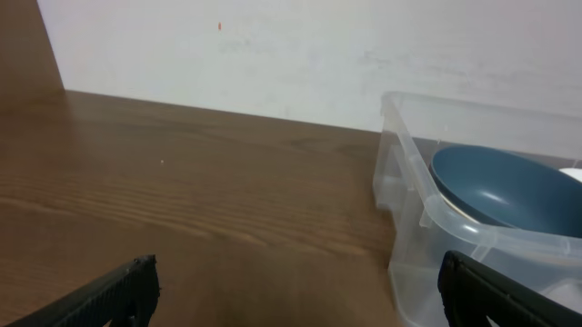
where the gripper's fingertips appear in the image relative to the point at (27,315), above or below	above
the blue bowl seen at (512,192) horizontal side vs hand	right
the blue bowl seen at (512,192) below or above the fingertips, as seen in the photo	above
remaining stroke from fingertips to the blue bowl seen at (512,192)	23 cm
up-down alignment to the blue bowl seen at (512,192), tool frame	down 11 cm
